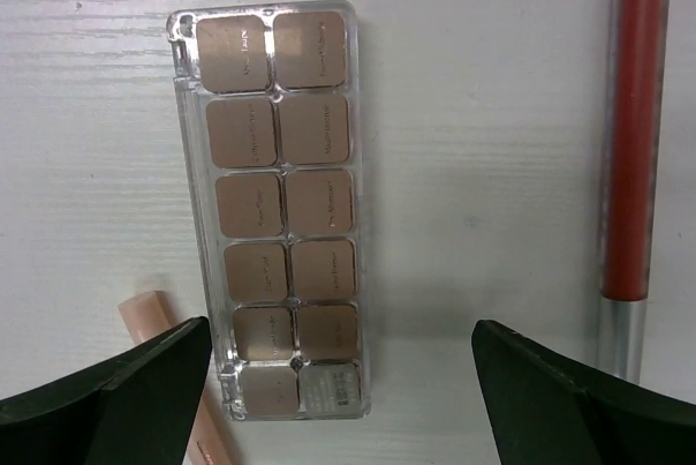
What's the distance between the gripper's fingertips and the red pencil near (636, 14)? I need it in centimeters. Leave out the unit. 12.1
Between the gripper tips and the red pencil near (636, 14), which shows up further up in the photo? the red pencil near (636, 14)
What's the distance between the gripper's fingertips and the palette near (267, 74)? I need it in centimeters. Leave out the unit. 8.0
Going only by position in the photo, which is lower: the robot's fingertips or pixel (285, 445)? pixel (285, 445)
